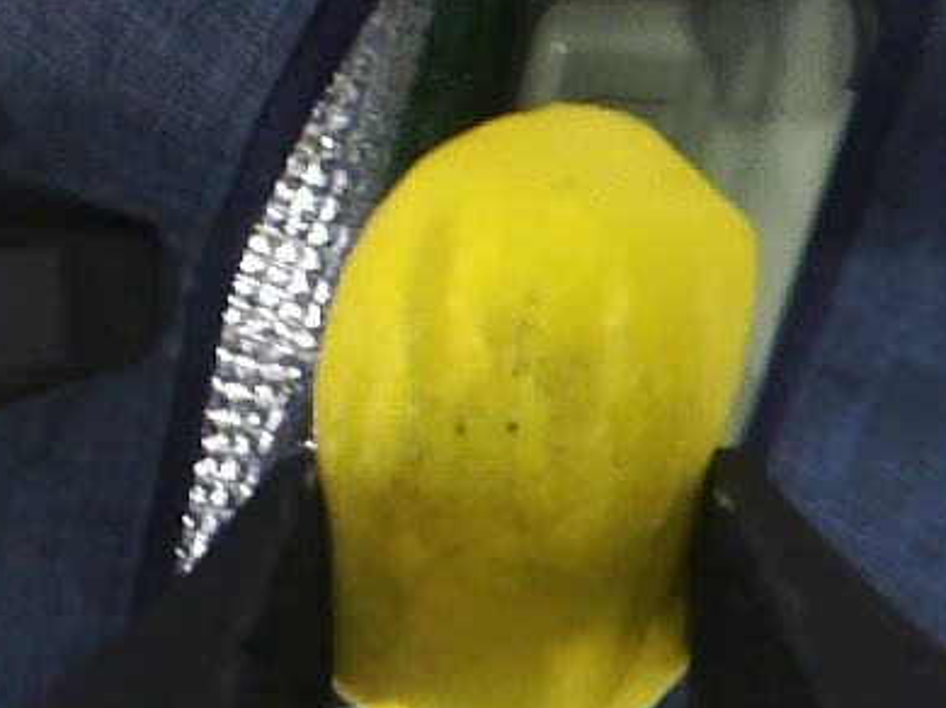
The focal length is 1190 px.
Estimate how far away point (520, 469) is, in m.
0.102
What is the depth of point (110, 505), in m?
0.179
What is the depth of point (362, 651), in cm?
11.0
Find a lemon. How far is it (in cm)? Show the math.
Pixel: (527, 420)
Opposite edges: (313, 401), (703, 479)
Span in the image = sqrt((703 - 313)^2 + (479 - 401)^2) = 398 px
Actual span ≈ 3.7 cm
Depth = focal length * actual span / span in the image = 1190 * 3.7 / 398 = 11.1 cm
